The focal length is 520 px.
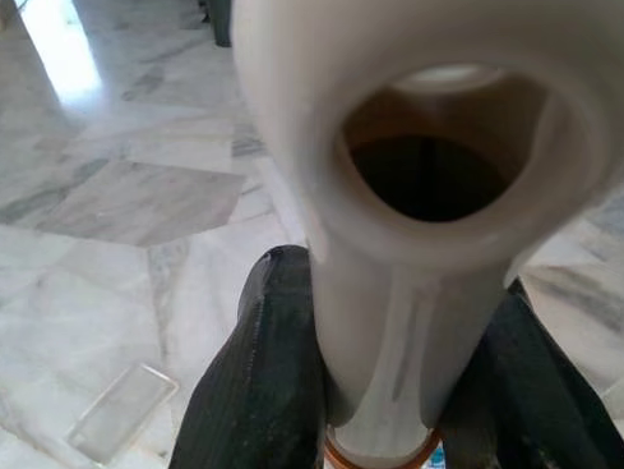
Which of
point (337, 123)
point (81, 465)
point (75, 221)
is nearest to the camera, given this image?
point (337, 123)

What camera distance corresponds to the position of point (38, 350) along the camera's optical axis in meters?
0.977

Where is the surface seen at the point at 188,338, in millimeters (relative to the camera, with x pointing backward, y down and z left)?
(-977, 192, 228)

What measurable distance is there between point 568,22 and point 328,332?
4.3 cm

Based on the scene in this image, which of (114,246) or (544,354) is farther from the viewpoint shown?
(114,246)

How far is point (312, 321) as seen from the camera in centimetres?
7.0

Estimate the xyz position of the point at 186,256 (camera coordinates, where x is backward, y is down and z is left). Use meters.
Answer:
(-1.136, 0.047, 0.268)

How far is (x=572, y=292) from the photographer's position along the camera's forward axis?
1.006 meters

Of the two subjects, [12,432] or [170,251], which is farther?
[170,251]

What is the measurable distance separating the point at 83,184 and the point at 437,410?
1.410m

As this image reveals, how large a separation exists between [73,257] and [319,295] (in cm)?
120.8

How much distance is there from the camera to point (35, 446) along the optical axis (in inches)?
33.24

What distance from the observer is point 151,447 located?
32.65 inches

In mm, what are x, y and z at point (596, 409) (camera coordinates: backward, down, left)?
(-59, 20, -33)

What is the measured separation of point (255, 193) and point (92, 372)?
54.8 centimetres

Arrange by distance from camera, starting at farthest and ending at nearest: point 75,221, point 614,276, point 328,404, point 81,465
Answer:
point 75,221
point 614,276
point 81,465
point 328,404

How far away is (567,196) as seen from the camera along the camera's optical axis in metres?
0.059

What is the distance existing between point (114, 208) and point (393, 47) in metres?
1.313

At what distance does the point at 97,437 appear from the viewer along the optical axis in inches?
33.34

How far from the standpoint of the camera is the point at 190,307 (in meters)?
1.031

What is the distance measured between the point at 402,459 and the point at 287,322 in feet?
0.124

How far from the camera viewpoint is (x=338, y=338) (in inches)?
2.50

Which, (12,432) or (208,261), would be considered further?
(208,261)
